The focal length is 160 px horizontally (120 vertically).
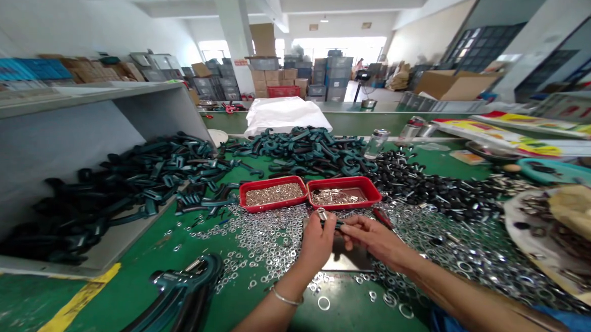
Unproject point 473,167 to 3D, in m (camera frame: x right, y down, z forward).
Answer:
(0.819, 0.008, 0.718)

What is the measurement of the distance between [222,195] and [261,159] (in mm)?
300

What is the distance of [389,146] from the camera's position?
0.86m

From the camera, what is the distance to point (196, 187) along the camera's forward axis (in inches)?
22.63

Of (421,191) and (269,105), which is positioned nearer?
(421,191)

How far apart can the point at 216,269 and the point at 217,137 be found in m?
0.91

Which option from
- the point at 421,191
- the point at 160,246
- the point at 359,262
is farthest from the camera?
the point at 421,191

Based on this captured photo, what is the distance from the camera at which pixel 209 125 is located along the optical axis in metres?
1.48

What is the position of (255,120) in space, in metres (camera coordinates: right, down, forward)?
(-0.196, -0.298, 0.777)

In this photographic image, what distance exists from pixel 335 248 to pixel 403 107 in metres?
2.18

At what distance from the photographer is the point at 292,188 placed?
54.2 cm

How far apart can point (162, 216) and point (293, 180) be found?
430mm

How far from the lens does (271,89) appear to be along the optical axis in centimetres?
322.8

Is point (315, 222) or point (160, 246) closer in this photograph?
point (315, 222)

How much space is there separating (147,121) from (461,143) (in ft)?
5.20

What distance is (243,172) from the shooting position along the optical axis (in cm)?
66.6

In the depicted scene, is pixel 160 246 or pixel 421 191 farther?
pixel 421 191

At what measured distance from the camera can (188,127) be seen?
0.65 metres

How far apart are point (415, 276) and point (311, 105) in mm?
988

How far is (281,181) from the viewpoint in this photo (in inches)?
21.54

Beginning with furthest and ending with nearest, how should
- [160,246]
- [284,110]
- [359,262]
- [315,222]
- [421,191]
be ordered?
[284,110]
[421,191]
[160,246]
[359,262]
[315,222]

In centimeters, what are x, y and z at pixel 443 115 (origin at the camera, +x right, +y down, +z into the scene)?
(125.2, -57.1, 131.8)

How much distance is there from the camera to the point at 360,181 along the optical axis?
50.6 centimetres
